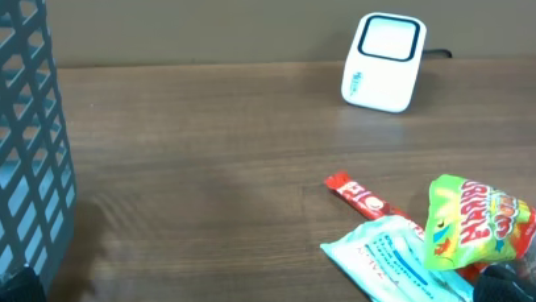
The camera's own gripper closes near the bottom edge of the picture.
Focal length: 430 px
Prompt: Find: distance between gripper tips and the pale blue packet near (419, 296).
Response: 261 mm

